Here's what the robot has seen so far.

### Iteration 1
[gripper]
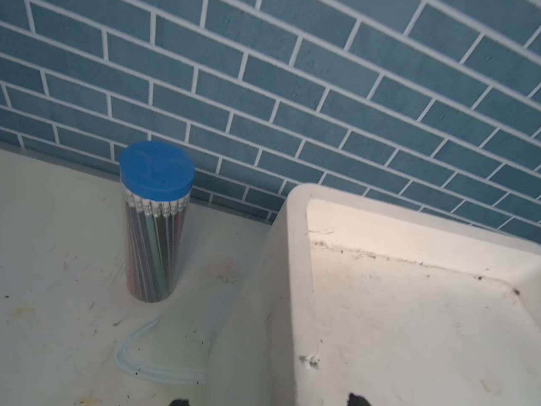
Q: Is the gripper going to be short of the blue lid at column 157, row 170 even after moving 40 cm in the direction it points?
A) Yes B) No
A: B
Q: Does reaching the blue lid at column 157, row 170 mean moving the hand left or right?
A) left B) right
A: A

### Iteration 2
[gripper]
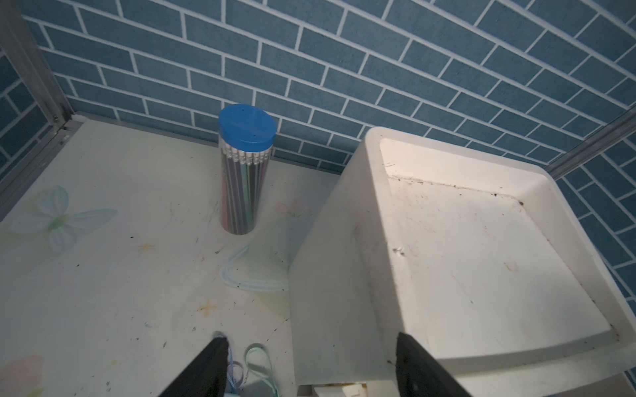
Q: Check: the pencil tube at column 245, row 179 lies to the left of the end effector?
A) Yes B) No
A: A

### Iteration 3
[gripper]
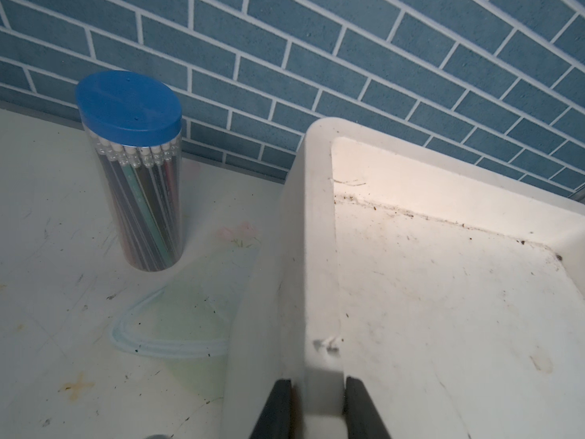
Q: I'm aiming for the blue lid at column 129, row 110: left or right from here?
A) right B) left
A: B
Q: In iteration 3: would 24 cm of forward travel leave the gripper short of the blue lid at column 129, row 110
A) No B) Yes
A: A
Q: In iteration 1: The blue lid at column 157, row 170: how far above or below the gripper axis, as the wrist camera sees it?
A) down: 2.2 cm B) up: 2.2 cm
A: B
